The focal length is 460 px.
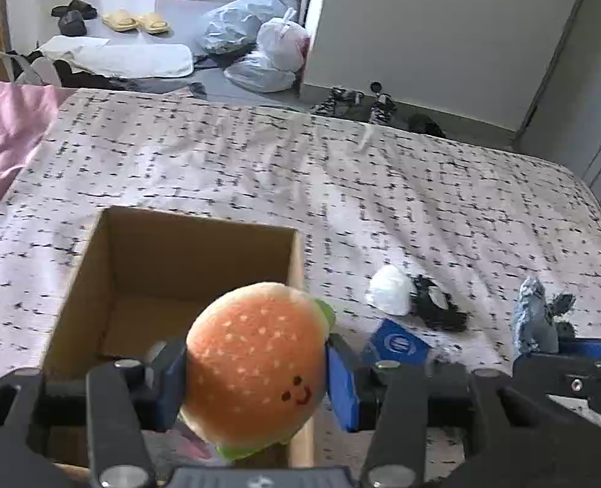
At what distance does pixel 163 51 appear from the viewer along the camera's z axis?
1692 mm

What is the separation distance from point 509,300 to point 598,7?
55.29 inches

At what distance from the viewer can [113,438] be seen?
0.07 meters

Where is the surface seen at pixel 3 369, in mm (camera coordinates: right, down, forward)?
(-236, 104, 301)

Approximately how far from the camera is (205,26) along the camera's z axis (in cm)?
164.9

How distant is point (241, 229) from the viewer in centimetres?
34.0

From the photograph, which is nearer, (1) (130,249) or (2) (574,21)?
(1) (130,249)

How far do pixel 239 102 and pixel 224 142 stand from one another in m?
1.03

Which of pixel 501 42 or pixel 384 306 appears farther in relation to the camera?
pixel 501 42

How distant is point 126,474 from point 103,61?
6.018ft

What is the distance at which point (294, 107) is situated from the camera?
5.150ft

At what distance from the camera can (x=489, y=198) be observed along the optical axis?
1.992ft

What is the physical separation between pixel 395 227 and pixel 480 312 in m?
0.14

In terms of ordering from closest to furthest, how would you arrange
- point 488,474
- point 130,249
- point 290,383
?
point 488,474
point 290,383
point 130,249

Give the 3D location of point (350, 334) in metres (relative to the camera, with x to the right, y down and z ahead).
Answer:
(0.045, 0.080, 0.400)

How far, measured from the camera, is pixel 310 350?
0.450ft

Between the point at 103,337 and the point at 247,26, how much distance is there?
1.52 m

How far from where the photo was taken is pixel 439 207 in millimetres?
577

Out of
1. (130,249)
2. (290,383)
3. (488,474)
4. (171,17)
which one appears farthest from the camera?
(171,17)

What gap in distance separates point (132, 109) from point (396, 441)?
619 mm

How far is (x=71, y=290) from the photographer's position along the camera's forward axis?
0.26m

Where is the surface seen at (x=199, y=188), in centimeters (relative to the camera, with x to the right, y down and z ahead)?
(-11.4, -6.3, 50.6)
